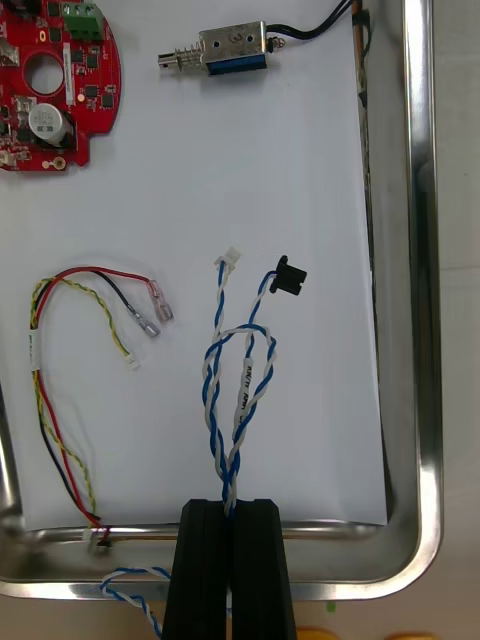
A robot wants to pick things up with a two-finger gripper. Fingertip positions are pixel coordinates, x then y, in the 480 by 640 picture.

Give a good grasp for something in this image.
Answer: [[218, 16], [223, 97]]

